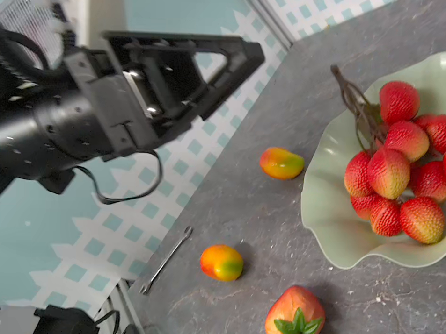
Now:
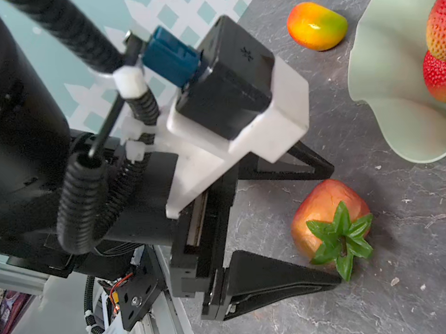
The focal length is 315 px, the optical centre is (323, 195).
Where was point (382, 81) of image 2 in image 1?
[324, 210]
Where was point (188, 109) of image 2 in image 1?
moved
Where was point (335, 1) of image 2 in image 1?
[295, 141]
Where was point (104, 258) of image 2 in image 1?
out of view
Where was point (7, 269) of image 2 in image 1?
out of view
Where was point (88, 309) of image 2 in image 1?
out of view
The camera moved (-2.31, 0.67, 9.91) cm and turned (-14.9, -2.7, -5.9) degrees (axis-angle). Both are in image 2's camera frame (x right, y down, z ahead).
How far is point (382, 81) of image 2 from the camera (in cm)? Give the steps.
Match in image 1: (324, 210)
Lens distortion: small, but non-square pixels can throw off triangulation
Depth ≈ 22.7 cm
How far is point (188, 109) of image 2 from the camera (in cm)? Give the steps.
Match in image 1: it moved, so can't triangulate
Depth ≈ 11.6 cm
